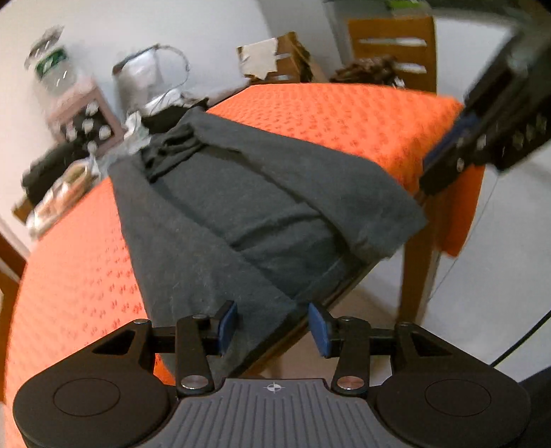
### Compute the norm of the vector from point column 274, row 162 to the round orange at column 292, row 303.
I'd need a view that shows the round orange, and this one doesn't.

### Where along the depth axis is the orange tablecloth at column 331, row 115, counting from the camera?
Looks like 14.1 in.

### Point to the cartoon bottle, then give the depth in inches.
This photo doesn't show any cartoon bottle.

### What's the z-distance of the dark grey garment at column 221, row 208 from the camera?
Close to 10.4 in.

